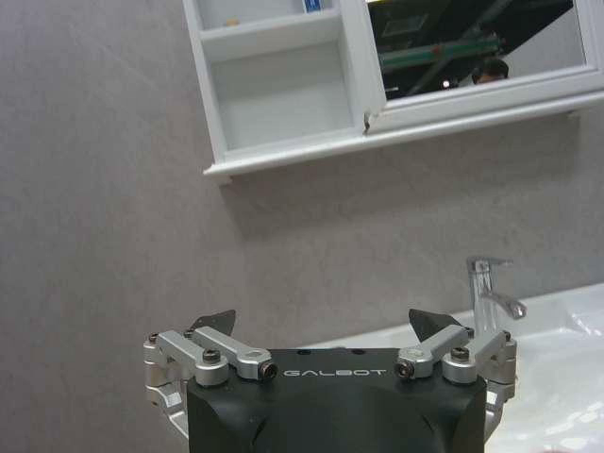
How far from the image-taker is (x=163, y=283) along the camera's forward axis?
2.515 ft

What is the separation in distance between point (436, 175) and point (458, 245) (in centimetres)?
15.8

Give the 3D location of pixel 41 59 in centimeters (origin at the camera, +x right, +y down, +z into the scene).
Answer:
(-53.4, -35.1, 74.7)

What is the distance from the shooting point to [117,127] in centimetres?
75.5

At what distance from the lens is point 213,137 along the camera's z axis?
0.663 metres

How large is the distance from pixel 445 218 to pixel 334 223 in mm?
238

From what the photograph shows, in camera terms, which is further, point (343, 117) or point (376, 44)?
point (343, 117)

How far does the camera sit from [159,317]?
0.768 meters

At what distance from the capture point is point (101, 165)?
0.755 meters

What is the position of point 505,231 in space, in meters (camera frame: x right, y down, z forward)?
(0.434, -0.001, 0.794)

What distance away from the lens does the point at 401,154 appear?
2.560 feet

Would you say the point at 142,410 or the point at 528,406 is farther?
the point at 142,410

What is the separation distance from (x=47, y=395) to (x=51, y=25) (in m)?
0.759

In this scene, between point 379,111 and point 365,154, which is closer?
point 379,111

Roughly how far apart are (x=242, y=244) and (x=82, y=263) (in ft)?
1.082

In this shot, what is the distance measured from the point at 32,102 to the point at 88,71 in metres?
0.129

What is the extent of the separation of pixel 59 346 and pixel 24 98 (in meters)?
0.513

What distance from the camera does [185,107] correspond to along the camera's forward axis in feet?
2.490

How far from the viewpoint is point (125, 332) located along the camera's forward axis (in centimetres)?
76.5

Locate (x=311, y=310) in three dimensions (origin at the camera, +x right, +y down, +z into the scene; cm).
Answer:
(1.7, 16.4, 78.1)

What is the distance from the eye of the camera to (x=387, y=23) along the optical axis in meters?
0.685
